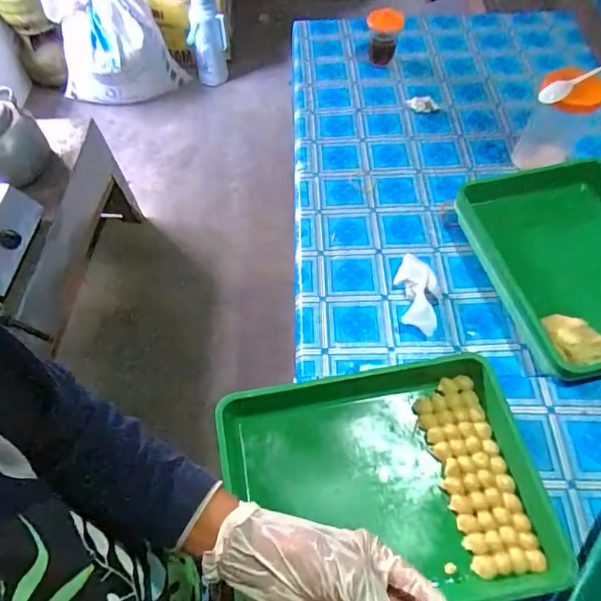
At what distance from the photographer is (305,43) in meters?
1.17

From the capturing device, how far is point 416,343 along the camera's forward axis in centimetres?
71.4

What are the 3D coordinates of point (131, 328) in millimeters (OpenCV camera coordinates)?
(-655, 109, 1755)

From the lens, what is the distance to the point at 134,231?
1.75 metres

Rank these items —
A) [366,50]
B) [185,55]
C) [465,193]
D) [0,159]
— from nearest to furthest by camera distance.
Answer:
[465,193]
[366,50]
[0,159]
[185,55]

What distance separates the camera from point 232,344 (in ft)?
5.57

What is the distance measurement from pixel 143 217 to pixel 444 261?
128.6cm

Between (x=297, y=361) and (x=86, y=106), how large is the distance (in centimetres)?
198.3

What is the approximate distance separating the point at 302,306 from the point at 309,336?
5.8cm

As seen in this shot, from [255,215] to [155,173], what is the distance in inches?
18.95

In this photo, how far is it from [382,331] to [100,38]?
1851mm

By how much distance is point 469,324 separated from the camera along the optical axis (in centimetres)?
73.8

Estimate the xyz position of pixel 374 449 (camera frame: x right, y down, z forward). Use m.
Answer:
(0.094, 0.191, 0.591)

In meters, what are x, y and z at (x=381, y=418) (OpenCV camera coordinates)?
(0.107, 0.157, 0.611)

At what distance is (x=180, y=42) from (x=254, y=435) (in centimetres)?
212.0

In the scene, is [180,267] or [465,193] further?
[180,267]

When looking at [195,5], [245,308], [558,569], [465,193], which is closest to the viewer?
[558,569]

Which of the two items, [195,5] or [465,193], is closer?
[465,193]

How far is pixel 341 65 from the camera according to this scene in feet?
3.57

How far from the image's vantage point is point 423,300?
0.74 m

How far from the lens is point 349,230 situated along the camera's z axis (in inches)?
32.80

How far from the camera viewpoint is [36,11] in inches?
76.11

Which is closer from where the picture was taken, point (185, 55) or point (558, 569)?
point (558, 569)
